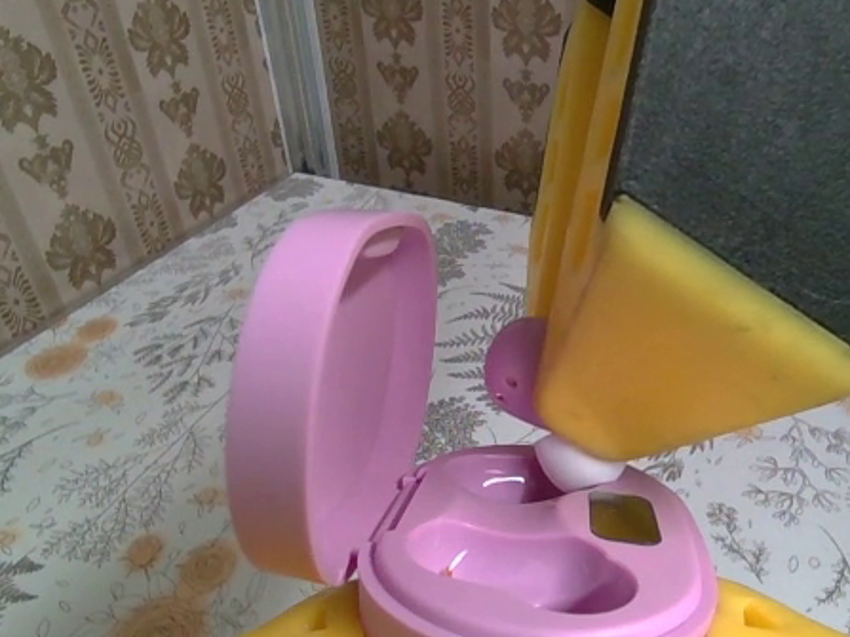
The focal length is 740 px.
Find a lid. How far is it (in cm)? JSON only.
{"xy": [299, 480], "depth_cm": 6.3}
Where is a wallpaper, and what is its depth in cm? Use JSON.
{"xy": [92, 113], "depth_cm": 59.7}
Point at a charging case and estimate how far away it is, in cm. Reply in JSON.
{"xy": [537, 617], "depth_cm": 6.7}
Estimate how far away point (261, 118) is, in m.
0.775
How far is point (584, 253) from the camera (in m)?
0.083
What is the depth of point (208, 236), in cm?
67.5
